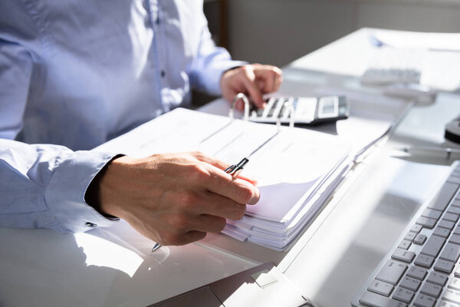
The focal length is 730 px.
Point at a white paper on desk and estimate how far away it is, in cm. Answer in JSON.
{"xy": [236, 143], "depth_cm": 83.3}
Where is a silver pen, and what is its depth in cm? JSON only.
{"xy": [228, 170], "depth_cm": 70.7}
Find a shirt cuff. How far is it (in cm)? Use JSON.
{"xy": [75, 192], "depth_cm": 71.4}
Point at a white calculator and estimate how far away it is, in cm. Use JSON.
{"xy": [302, 110], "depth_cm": 98.8}
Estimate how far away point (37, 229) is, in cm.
74.7
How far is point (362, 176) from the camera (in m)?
0.83
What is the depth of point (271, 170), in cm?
77.1
